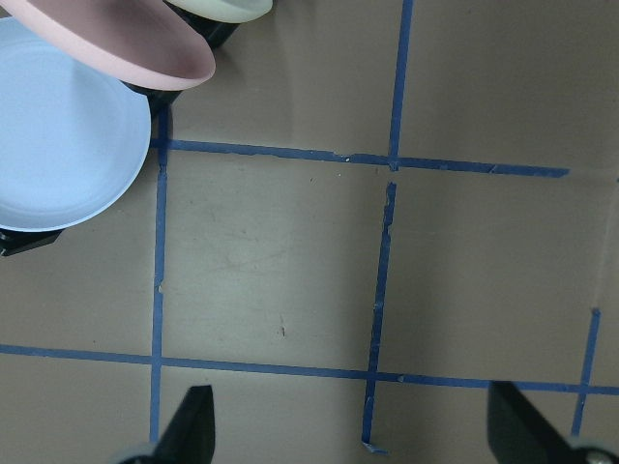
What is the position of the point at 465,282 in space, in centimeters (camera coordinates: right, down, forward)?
(16.6, 5.6, 49.0)

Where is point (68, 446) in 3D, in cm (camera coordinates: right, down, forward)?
(-28.6, 25.1, 51.9)

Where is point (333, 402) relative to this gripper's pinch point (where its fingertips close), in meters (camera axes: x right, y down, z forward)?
(0.010, 0.137, 0.350)

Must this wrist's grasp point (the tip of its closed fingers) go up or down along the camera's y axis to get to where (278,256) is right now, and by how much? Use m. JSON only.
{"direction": "up", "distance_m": 0.031}

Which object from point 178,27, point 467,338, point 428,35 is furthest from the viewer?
point 467,338

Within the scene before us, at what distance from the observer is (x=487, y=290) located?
0.491m

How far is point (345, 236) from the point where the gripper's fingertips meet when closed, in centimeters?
32.7

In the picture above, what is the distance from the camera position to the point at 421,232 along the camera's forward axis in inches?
18.96

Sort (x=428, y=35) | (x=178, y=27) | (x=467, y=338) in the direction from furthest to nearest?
(x=467, y=338), (x=428, y=35), (x=178, y=27)

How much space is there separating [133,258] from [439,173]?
1.116 ft

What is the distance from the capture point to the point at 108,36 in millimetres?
328

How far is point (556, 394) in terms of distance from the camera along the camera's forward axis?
51.0 centimetres

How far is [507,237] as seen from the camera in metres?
0.482

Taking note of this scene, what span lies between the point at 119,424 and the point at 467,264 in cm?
43.5

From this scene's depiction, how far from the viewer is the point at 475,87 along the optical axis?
45.9 cm

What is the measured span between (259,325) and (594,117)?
41.7 centimetres

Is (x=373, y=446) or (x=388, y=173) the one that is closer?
(x=388, y=173)

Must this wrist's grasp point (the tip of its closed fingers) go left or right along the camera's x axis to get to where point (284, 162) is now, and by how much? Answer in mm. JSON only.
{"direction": "left", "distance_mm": 42}

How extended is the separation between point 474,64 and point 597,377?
376 mm

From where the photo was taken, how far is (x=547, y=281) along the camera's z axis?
489mm

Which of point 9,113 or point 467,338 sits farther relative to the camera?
point 467,338

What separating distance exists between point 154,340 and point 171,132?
229mm

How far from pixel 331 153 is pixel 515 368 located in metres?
0.318

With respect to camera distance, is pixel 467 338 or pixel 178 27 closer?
pixel 178 27

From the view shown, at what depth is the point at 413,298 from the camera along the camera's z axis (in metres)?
0.493

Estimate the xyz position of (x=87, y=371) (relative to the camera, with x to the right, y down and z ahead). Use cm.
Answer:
(-25.6, 15.9, 50.5)

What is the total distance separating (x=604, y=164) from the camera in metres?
0.470
